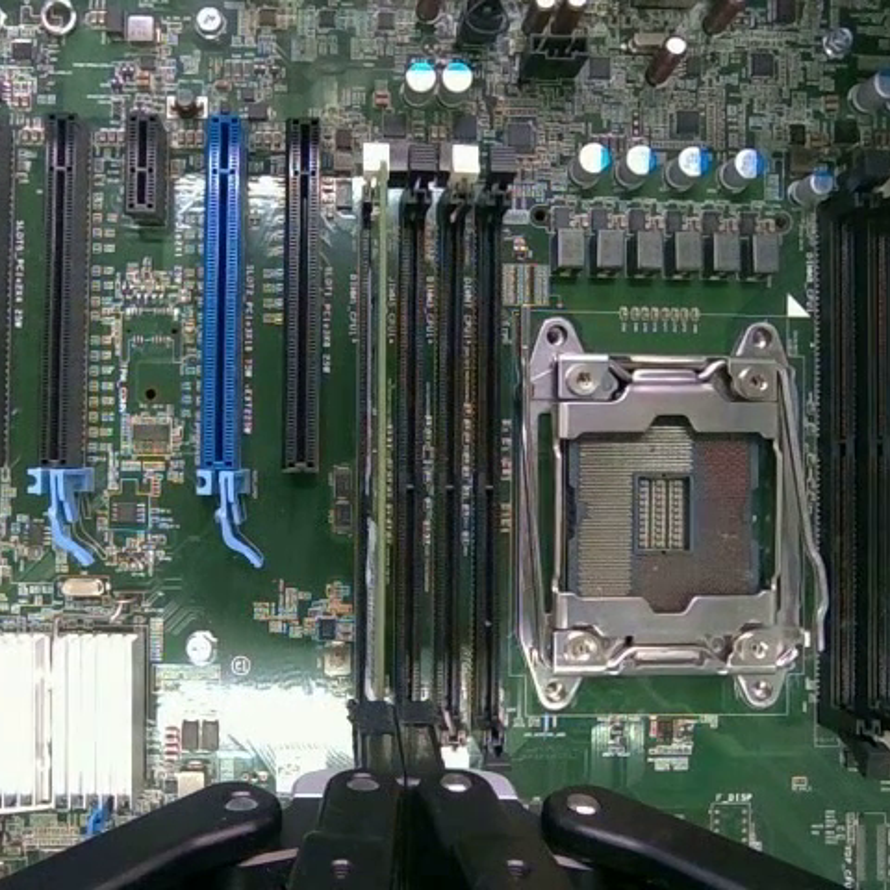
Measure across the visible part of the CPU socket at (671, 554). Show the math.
True size ≈ 8.3 cm
Opposite edges: (671, 356), (671, 673)
Size in pixels = 673 - 356 = 317 px
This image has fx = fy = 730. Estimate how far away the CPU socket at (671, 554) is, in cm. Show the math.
Distance from the camera = focal length * true size / size in pixels = 730 * 8.3 / 317 = 19.1 cm
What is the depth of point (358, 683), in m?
0.189
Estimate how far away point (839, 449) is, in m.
0.194
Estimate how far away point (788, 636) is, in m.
0.191
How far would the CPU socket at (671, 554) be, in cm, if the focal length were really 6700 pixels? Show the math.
Distance from the camera = focal length * true size / size in pixels = 6700 * 8.3 / 317 = 175.4 cm
